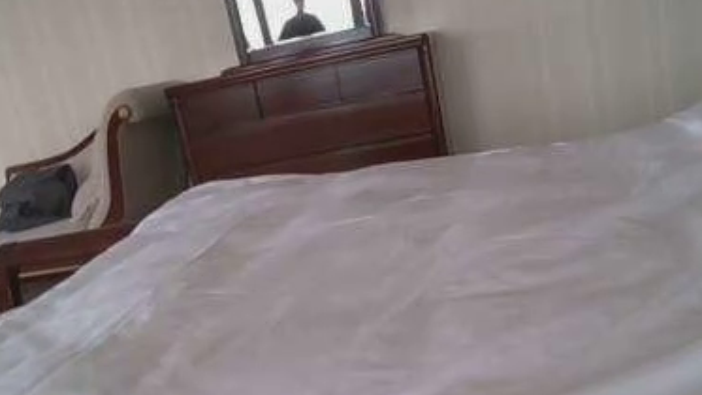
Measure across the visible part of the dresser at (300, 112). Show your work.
Physical size ≈ 113.6 cm
Edge pixels: (181, 132), (438, 91)
Size in the image = √((438 − 181)² + (132 − 91)²) = 260 px
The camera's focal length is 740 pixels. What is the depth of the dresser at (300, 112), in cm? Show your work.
Distance = focal length × physical size ÷ size in the image = 740 × 113.6 ÷ 260 = 323.3 cm
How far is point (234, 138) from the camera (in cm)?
322.5
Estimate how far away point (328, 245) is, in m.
1.05
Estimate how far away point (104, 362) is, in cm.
77.5
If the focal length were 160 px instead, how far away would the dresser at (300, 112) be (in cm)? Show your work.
Distance = focal length × physical size ÷ size in the image = 160 × 113.6 ÷ 260 = 69.9 cm
